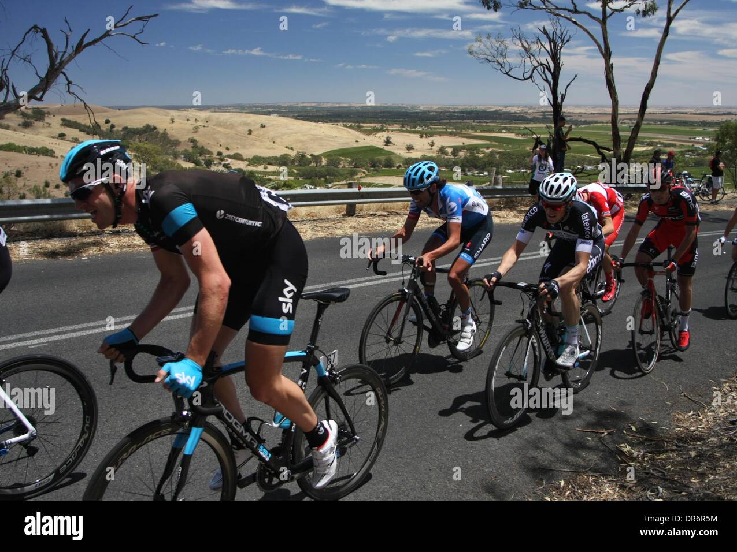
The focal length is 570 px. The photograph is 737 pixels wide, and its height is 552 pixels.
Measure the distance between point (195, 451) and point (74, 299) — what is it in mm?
5365

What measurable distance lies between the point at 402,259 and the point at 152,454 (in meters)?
3.46

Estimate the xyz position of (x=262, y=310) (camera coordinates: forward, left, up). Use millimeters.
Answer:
(3038, 566, -183)

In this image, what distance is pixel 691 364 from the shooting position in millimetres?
6635

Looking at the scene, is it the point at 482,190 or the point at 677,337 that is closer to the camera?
the point at 677,337

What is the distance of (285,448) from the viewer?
345 cm

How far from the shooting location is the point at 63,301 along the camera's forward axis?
23.8 feet

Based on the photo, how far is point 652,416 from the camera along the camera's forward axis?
5.23 m

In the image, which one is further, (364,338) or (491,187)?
(491,187)

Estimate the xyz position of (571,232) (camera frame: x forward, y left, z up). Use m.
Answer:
(5.53, -1.98, 0.42)

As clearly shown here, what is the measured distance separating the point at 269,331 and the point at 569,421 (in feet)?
10.8

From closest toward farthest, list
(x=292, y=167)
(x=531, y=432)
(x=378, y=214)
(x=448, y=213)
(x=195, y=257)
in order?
(x=195, y=257)
(x=531, y=432)
(x=448, y=213)
(x=378, y=214)
(x=292, y=167)

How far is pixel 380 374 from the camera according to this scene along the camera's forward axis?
5691 millimetres

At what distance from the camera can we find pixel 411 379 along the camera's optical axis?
5.83m

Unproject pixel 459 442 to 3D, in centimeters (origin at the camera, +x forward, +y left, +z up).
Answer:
(461, -74, -135)

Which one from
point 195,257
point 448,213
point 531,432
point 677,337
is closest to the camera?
point 195,257

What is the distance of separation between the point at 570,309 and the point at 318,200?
353 inches

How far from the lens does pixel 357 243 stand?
11.5 meters

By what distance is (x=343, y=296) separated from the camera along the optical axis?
3475 mm

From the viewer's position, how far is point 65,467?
3.79 meters

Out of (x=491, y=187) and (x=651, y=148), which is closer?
(x=491, y=187)

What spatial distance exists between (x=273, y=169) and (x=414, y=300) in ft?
145

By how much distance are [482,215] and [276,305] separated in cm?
388
